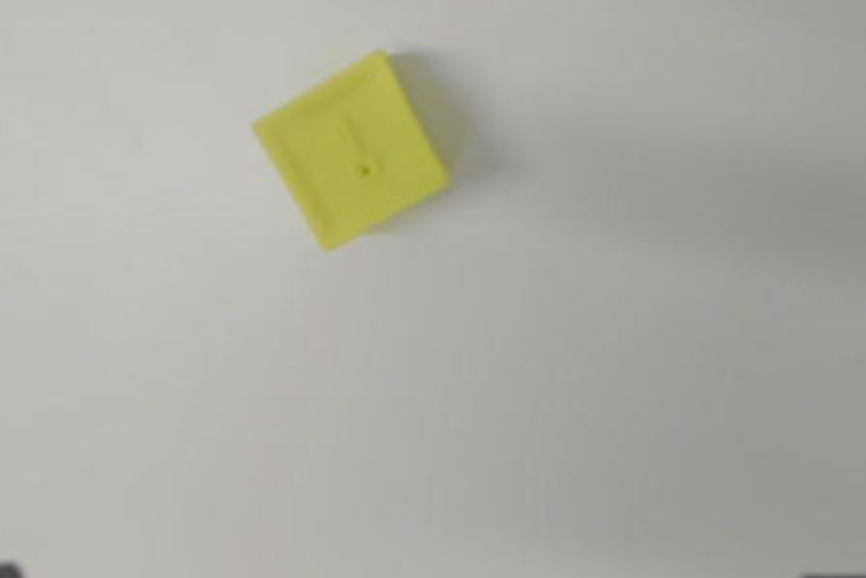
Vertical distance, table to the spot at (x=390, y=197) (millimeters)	48
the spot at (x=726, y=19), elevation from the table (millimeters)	0
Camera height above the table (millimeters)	411
